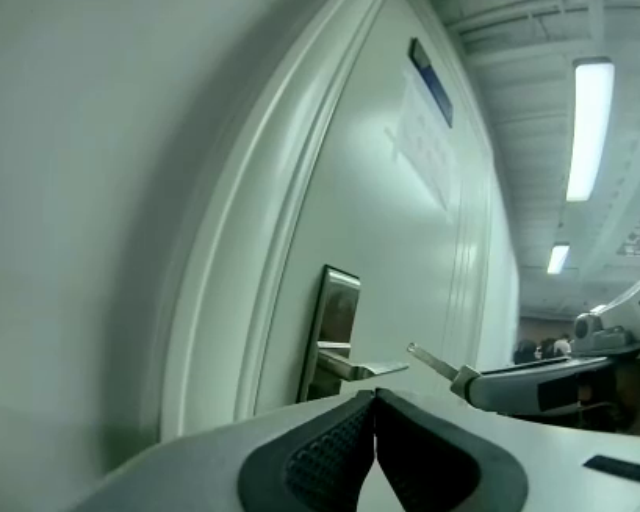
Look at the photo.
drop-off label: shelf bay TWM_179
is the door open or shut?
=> it looks shut
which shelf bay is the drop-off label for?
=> bay TWM_179
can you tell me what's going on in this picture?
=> a gripper is facing a pale door with a metal lever handle and a sheet of paper stuck on it, with a bright ceiling-lit room off to the right.
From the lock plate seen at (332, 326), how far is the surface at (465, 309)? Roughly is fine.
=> 686 millimeters.
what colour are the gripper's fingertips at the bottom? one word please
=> black
